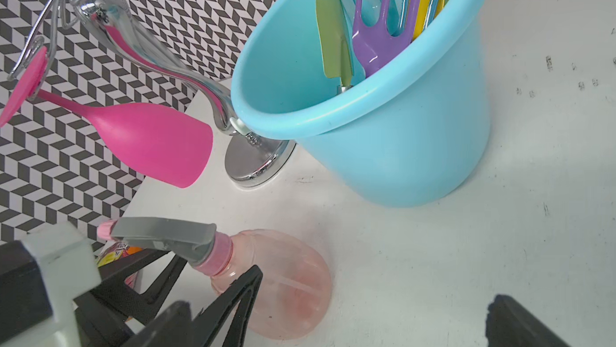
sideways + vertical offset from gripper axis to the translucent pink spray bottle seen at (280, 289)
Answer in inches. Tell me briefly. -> You'd move 1.7 inches to the left and 6.0 inches down.
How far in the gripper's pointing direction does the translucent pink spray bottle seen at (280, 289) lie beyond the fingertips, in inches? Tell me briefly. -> The translucent pink spray bottle seen at (280, 289): 4.9 inches.
